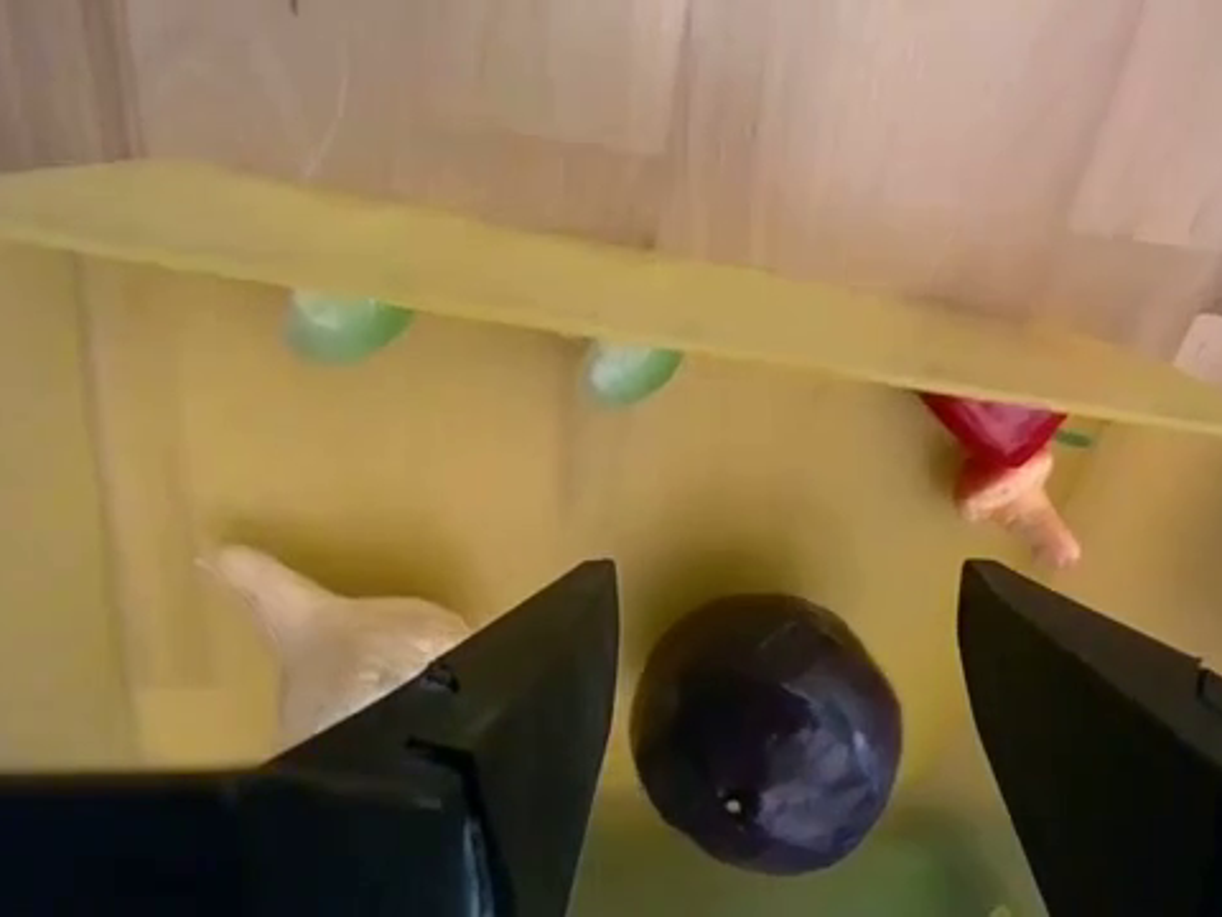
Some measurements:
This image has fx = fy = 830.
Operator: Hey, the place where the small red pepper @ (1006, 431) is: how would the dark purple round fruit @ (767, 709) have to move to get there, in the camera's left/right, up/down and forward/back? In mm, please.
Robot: right: 56 millimeters / up: 68 millimeters / back: 12 millimeters
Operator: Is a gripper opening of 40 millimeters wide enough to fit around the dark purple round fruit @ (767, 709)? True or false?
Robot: false
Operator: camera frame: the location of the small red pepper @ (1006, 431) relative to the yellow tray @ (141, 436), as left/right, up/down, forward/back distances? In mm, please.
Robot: right: 193 millimeters / up: 2 millimeters / forward: 16 millimeters
